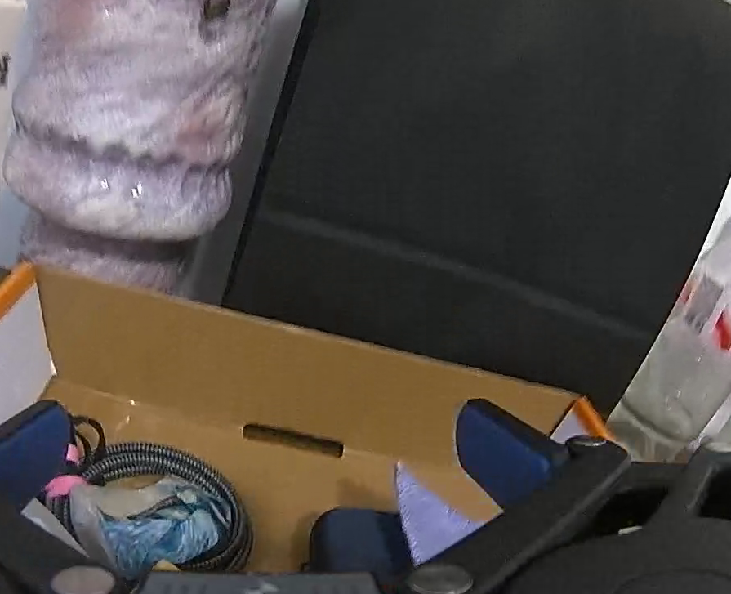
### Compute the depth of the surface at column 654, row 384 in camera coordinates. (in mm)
396 mm.

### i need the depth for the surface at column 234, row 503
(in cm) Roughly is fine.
27 cm.

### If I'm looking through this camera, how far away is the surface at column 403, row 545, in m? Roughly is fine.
0.26 m.

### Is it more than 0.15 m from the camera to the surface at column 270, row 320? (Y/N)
Y.

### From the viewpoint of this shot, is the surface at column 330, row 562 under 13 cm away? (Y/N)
N.

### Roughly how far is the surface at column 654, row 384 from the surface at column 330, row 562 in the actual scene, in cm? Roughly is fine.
27 cm.

